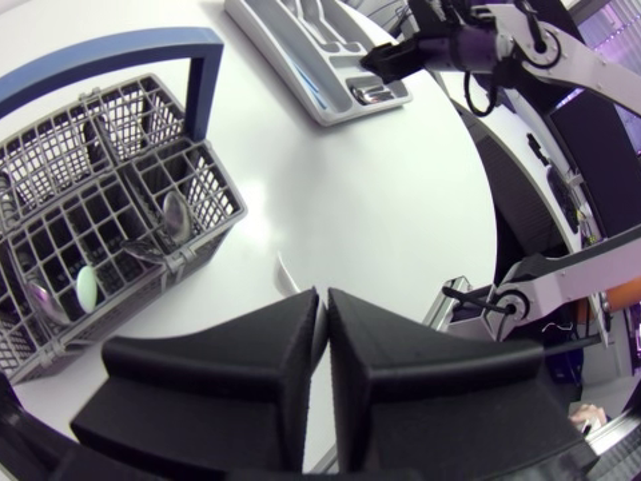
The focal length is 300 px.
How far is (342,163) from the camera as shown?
1.409 ft

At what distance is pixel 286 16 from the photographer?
1.421ft

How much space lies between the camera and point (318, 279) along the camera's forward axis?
1.137 feet

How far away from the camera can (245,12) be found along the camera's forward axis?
387mm

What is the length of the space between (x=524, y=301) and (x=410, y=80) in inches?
23.45

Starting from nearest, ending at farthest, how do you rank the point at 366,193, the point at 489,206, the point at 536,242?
the point at 366,193 < the point at 489,206 < the point at 536,242

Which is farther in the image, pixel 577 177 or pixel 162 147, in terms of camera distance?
pixel 577 177

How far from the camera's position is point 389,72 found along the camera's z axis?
0.33 meters

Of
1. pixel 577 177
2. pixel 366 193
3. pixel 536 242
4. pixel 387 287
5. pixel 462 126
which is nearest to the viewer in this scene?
pixel 387 287

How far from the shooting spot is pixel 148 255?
5.89 inches

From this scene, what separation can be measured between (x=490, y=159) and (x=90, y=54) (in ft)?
7.31

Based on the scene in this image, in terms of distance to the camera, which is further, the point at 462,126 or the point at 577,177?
the point at 577,177

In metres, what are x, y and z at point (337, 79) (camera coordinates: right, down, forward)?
(0.027, -0.259, 0.440)

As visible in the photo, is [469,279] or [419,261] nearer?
[419,261]

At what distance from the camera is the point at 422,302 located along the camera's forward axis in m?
0.42

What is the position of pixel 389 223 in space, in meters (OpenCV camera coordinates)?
(0.101, -0.024, 0.435)

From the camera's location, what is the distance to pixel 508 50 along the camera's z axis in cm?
22.1

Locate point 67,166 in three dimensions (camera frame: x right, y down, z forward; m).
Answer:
(-0.159, -0.043, 0.136)

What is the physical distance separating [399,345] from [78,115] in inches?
9.65

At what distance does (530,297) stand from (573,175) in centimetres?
185.8

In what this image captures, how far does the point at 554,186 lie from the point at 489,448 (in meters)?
1.52

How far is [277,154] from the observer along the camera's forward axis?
0.38 meters

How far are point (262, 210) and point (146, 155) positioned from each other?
0.588 ft
